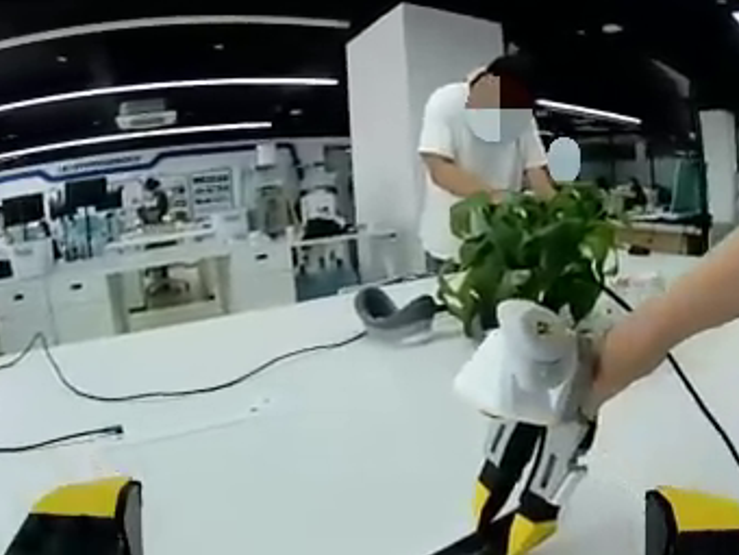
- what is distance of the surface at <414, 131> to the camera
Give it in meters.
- About 3.241 meters from the camera.
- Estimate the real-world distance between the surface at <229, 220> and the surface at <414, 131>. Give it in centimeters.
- approx 156.6 centimeters
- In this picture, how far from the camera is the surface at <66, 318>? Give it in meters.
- Roughly 2.243 meters.
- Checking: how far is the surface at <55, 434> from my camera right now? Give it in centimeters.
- 53.0 centimeters from the camera.
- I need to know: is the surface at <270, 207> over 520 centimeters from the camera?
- no
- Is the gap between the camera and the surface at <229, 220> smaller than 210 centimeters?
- no
